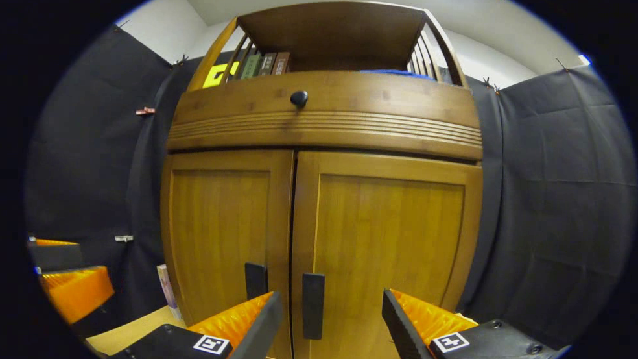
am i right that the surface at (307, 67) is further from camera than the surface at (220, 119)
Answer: Yes
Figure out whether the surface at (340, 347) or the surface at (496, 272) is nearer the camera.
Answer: The surface at (340, 347)
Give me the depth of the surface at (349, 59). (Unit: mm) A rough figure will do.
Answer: About 669 mm
